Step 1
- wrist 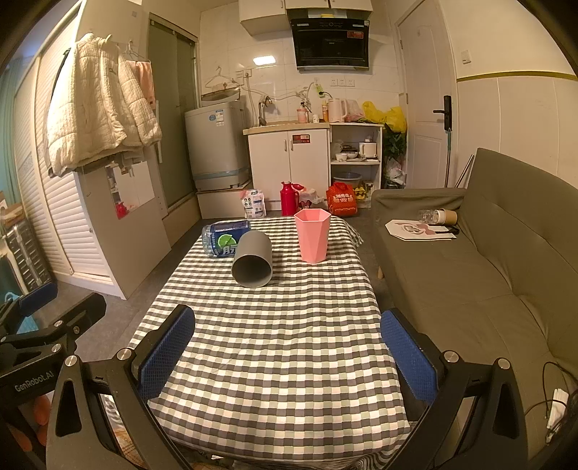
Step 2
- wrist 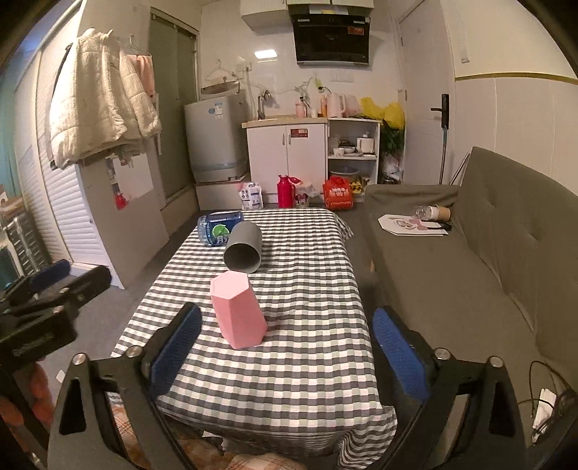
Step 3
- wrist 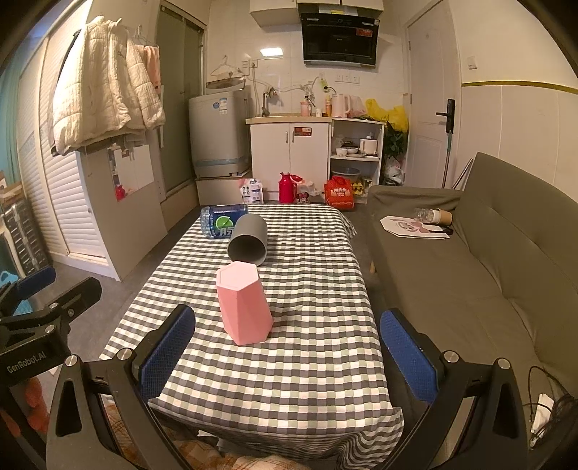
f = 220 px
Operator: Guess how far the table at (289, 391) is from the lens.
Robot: 20.9 centimetres
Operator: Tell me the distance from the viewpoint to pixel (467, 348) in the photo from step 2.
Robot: 40.0 centimetres
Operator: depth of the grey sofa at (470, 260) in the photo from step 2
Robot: 70.4 centimetres
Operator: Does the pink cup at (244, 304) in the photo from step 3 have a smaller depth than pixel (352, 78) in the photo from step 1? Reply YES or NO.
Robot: YES
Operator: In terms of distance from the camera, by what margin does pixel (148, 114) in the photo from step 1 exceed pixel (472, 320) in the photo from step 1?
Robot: 42.9 centimetres
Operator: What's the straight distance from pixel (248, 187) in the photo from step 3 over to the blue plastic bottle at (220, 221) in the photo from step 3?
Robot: 152.2 centimetres
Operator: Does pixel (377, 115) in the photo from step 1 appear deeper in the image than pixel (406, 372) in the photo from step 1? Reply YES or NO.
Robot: YES
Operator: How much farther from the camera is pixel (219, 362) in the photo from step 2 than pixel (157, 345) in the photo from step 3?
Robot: 19.0 centimetres
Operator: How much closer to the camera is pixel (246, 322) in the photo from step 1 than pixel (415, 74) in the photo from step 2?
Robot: 96.2 centimetres
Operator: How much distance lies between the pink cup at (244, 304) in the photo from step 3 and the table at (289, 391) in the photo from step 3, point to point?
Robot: 11.3 centimetres
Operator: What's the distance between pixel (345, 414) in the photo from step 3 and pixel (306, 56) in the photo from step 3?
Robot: 245.3 centimetres
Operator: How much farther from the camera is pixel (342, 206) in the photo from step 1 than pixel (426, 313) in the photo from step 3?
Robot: 128.6 centimetres
